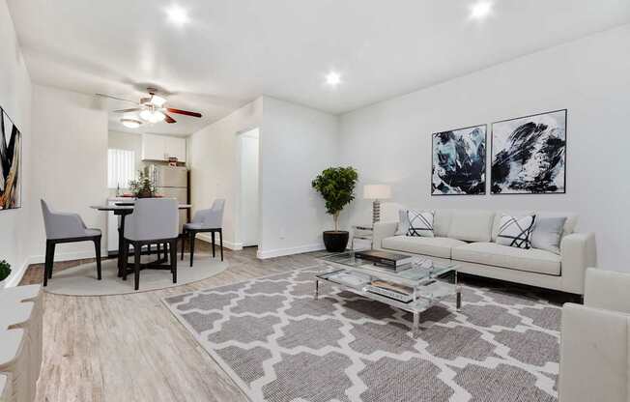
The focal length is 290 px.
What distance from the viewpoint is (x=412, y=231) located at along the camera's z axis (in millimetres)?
3867

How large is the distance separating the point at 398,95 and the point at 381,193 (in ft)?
5.29

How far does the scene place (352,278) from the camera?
2619 mm

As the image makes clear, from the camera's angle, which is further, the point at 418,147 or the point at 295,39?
the point at 418,147

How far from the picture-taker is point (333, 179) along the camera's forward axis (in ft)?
16.5

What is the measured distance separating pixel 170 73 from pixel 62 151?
2158 mm

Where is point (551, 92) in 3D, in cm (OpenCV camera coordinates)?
(261, -120, 320)

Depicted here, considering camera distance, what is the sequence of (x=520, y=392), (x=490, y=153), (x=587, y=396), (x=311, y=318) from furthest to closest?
(x=490, y=153), (x=311, y=318), (x=520, y=392), (x=587, y=396)

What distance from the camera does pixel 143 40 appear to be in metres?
2.96

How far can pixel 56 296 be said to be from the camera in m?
2.78

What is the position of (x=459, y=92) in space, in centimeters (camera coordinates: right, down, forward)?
(197, -148, 394)

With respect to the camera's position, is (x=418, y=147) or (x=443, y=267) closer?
(x=443, y=267)

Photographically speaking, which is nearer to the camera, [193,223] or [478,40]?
[478,40]

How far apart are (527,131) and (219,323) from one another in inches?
149

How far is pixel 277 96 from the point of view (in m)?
4.63

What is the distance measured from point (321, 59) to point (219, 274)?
2.87m

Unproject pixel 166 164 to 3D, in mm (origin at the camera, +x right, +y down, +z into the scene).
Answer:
(-3728, -911, 7281)

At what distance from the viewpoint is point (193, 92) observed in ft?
14.5

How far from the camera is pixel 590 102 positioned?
9.70ft

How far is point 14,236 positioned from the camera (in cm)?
304

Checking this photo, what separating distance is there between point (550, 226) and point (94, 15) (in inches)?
185

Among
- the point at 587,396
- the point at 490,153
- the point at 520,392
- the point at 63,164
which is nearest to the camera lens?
the point at 587,396

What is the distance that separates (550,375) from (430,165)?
10.1ft
